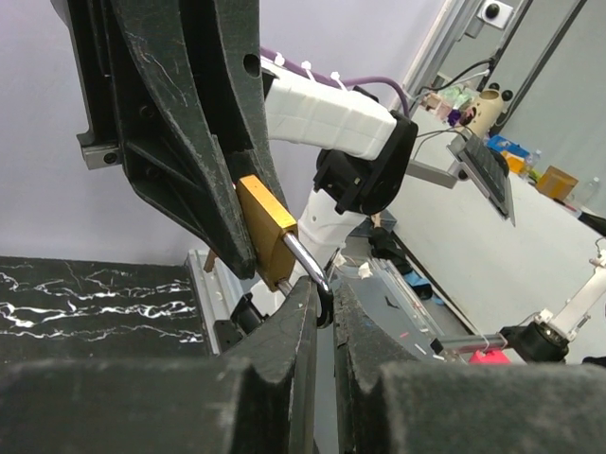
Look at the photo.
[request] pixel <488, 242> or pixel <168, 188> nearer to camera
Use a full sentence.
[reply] Between pixel <488, 242> and pixel <168, 188>, the one that comes first in depth is pixel <168, 188>.
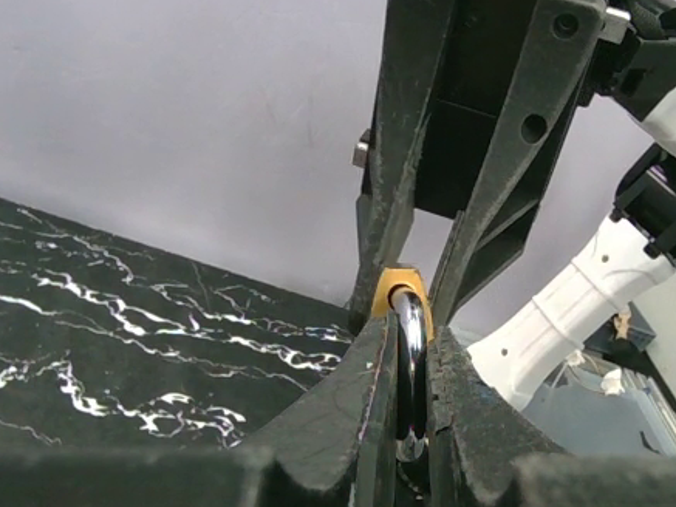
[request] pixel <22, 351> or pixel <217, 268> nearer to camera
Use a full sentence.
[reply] Between pixel <22, 351> and pixel <217, 268>, the one that comes first in depth is pixel <22, 351>.
